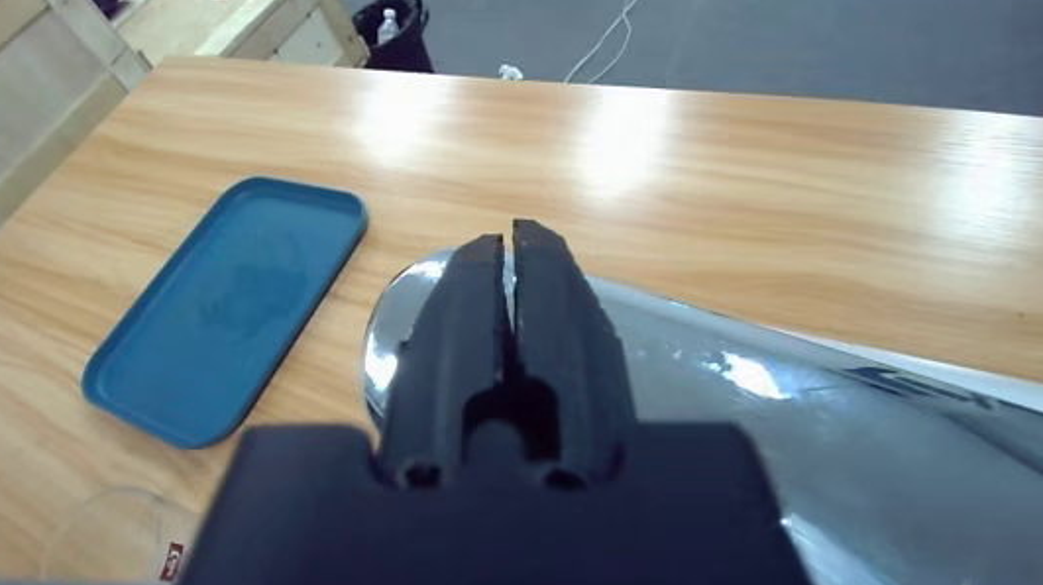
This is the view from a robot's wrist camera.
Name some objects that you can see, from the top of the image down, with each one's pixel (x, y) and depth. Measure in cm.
blue tray: [189, 360]; 45.7 cm
clear glass cup: [126, 534]; 38.4 cm

